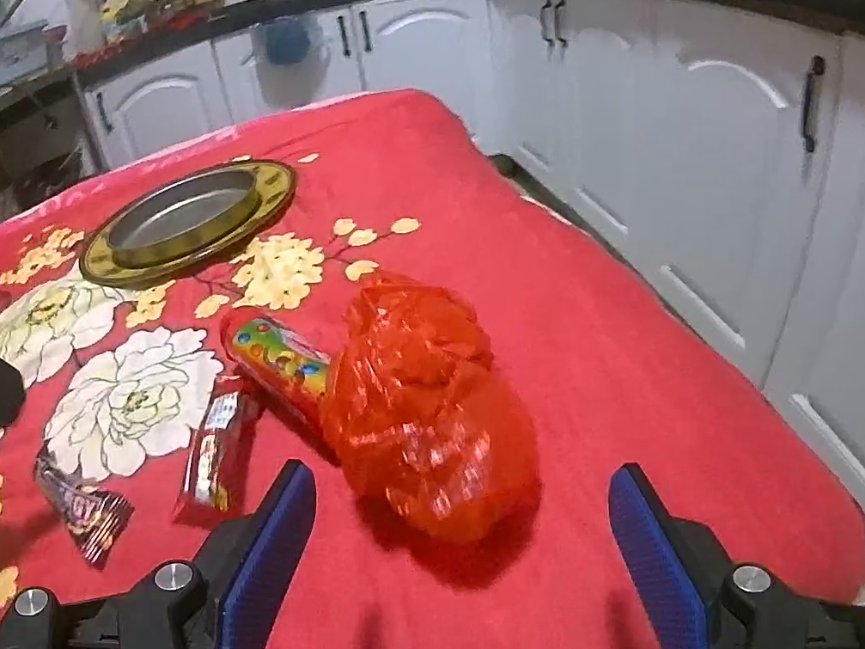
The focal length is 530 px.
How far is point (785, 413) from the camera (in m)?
0.712
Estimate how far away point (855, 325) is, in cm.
53.6
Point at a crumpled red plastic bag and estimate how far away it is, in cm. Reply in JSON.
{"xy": [424, 416], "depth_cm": 15.0}
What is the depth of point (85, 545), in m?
0.164
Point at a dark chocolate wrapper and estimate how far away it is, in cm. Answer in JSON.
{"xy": [83, 500], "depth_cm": 17.4}
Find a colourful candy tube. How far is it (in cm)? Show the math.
Position in the image: (278, 364)
Endpoints: (266, 390), (310, 345)
Size in the image = sqrt((310 - 266)^2 + (390 - 345)^2) = 63 px
True size ≈ 2.6 cm
Depth = focal length * true size / size in the image = 530 * 2.6 / 63 = 21.9 cm
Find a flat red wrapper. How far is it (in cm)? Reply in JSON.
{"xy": [216, 450], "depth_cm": 17.5}
